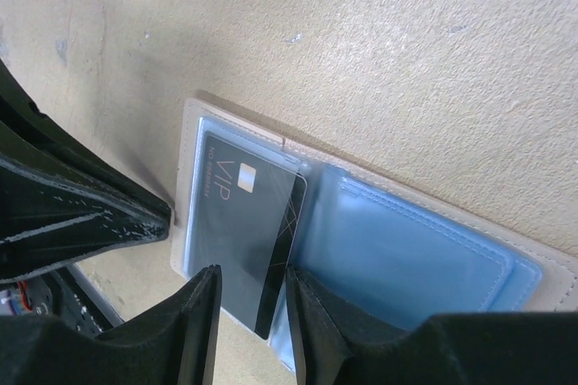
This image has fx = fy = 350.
Question: With a tolerance of 0.97cm, is the gripper pointed at the black credit card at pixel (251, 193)? Answer yes or no.
Answer: no

Question: I want to know how far the black credit card is from the camera.
Answer: I'd estimate 14.8cm.

